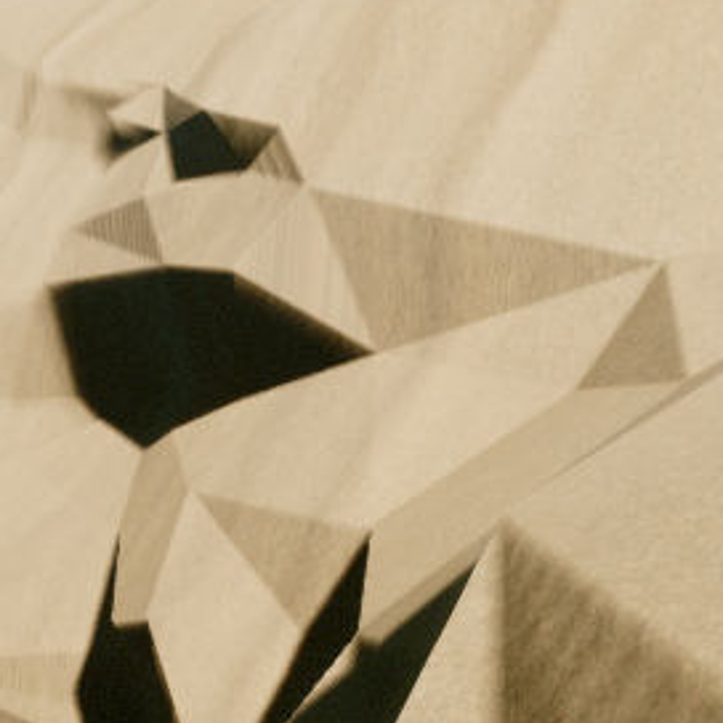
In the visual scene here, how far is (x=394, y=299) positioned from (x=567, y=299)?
69 centimetres

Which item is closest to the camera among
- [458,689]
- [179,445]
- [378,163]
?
[458,689]

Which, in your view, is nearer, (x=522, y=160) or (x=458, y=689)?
(x=458, y=689)

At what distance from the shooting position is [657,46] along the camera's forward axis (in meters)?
3.01

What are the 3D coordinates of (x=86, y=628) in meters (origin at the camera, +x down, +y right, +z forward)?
(1.19, -1.28, 4.12)

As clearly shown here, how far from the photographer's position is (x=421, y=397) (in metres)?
3.13

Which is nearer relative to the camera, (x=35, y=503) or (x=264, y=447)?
(x=264, y=447)

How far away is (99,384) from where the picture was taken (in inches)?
204

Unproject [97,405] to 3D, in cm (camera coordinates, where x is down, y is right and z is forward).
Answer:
(23, -162, 521)

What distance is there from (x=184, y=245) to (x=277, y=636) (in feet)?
6.23

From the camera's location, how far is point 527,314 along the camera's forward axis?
3033mm

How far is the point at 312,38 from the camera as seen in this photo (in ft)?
12.2

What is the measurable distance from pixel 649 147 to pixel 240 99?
73.4 inches

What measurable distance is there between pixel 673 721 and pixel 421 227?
8.45 ft

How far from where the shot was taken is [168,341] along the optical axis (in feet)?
14.9

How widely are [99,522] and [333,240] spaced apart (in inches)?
79.0

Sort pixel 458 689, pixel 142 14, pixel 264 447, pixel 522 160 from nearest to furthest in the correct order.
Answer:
pixel 458 689, pixel 522 160, pixel 264 447, pixel 142 14

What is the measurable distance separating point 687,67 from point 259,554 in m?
2.32

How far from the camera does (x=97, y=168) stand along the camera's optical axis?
215 inches

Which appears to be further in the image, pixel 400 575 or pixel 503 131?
pixel 503 131

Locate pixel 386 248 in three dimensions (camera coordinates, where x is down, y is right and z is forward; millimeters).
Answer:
(-458, 93, 3298)

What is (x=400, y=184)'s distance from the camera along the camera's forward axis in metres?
3.24

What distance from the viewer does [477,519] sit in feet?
7.78
